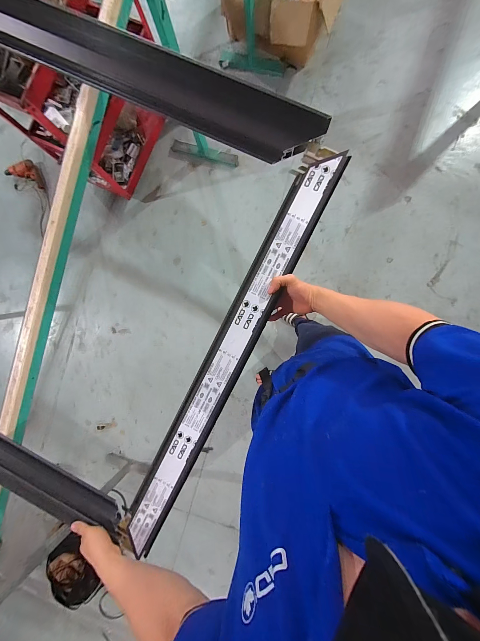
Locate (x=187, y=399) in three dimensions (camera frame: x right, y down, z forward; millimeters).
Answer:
(-123, 185, 569)

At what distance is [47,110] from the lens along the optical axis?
1.111 metres

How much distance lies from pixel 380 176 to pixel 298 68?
772 mm

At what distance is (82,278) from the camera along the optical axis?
151.0 cm

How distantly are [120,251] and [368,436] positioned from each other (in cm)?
161.4

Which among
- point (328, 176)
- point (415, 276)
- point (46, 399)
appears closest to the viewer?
point (328, 176)

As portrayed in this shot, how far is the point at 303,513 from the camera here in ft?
0.808

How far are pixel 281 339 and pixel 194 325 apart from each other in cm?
52.5

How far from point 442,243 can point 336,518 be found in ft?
5.521

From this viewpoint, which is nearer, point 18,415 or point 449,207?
point 18,415

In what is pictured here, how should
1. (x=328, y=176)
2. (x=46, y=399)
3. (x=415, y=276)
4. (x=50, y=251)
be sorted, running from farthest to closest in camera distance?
(x=46, y=399), (x=415, y=276), (x=50, y=251), (x=328, y=176)

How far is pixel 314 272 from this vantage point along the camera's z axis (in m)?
1.422

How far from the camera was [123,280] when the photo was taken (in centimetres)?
149.6

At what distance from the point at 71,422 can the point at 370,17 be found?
285.0 centimetres

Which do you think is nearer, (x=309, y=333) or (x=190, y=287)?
(x=309, y=333)

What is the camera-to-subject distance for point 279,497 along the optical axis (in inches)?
11.47

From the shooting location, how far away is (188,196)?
1.473 metres

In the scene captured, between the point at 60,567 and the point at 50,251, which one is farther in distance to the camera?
the point at 60,567

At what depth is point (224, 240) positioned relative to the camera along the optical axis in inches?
57.40

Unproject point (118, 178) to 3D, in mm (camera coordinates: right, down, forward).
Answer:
(-679, -790, 1374)

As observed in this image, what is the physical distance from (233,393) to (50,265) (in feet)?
3.659

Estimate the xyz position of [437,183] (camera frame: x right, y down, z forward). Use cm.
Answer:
(112.4, -78.2, 140.8)

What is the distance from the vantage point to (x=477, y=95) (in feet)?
4.598
